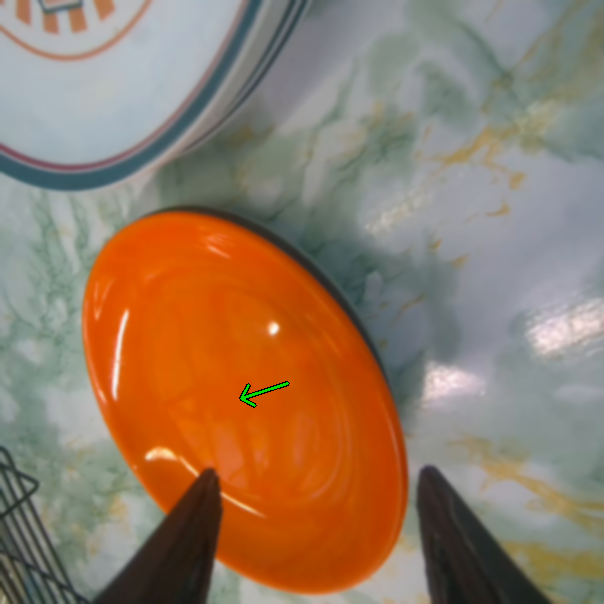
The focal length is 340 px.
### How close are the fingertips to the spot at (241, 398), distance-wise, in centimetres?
About 5.9 cm

